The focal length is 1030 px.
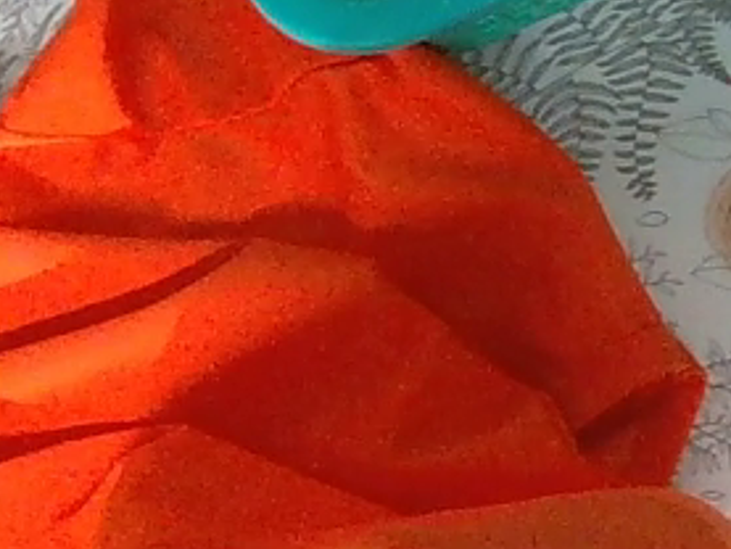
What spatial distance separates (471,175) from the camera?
1.041ft

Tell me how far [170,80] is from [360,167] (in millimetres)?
76

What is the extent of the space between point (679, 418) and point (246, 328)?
131 millimetres

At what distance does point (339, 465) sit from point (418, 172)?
0.303 feet

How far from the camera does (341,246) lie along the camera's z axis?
0.327m

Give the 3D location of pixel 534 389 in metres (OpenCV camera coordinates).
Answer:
(0.050, 0.034, 0.303)

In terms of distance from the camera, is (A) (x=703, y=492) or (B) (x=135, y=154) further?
(B) (x=135, y=154)

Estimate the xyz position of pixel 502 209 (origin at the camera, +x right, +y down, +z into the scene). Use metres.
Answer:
(0.042, -0.020, 0.313)

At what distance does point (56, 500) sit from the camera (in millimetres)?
328

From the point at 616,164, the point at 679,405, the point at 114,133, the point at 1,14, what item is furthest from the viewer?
the point at 1,14

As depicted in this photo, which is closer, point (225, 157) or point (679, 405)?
point (679, 405)

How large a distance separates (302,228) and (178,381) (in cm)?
6.2

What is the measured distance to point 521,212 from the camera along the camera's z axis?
311 millimetres

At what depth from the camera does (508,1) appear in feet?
0.768

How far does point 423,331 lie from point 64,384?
118mm

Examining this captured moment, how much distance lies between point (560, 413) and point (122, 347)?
0.138 meters

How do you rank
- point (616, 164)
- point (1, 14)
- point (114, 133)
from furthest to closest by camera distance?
point (1, 14), point (114, 133), point (616, 164)

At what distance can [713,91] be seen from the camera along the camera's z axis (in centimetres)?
31.9

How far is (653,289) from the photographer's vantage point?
0.312 metres

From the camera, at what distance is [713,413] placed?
30.1cm

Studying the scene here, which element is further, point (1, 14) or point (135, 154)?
point (1, 14)

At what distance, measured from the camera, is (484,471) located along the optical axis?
29.1 centimetres

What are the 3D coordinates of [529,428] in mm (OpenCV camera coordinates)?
(47, 44, 295)
